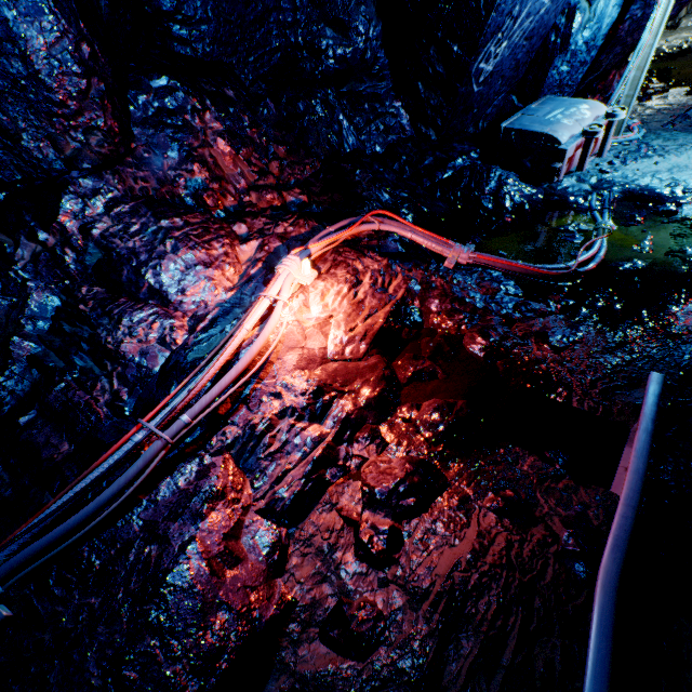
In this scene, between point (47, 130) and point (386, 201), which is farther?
point (386, 201)

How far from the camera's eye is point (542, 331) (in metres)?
3.04

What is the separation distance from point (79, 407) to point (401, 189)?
4.42 metres

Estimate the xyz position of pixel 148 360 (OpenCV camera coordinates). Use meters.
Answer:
(-1.63, 0.12, 2.86)

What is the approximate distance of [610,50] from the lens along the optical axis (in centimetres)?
621

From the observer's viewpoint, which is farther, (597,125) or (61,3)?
(597,125)

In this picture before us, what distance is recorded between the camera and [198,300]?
3189 millimetres

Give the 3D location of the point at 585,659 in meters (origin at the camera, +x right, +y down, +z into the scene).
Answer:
(1.01, 1.32, 1.46)

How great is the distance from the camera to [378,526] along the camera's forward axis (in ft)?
6.57

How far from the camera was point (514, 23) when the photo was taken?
470 cm

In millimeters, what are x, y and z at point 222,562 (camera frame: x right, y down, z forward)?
(-666, 1167, 1862)

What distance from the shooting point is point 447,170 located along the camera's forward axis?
5414 millimetres

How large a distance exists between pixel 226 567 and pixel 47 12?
388 cm

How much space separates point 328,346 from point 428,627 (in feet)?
6.75

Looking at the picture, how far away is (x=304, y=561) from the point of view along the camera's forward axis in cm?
200

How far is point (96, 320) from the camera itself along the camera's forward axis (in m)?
2.93

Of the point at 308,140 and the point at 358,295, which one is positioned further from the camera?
the point at 308,140

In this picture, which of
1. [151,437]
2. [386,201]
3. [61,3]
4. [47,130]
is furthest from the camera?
[386,201]

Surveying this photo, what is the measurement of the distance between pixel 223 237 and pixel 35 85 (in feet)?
5.50

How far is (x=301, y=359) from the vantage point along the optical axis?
9.73 feet

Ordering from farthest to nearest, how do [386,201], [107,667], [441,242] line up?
1. [386,201]
2. [441,242]
3. [107,667]

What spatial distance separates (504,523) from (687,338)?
87.0 inches

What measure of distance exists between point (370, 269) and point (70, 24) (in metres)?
2.96
